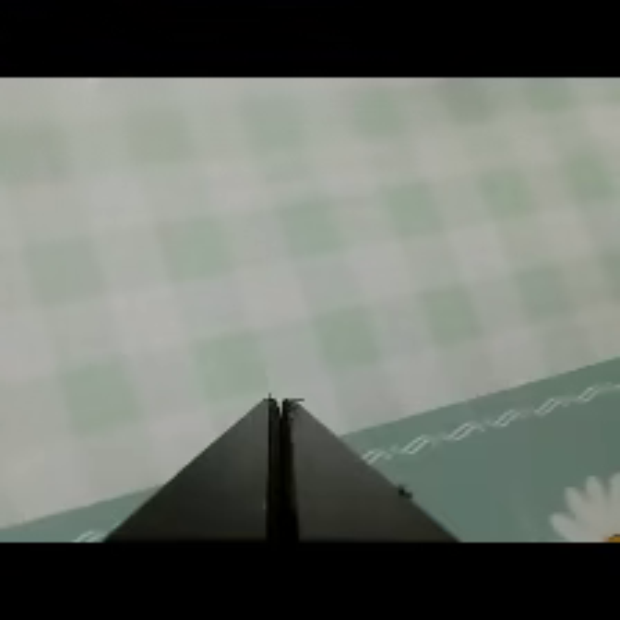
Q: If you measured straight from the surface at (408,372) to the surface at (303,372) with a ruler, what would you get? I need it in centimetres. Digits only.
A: 7.1
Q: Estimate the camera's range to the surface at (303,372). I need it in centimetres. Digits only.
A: 41.4
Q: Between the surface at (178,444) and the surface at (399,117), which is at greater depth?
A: surface at (399,117)
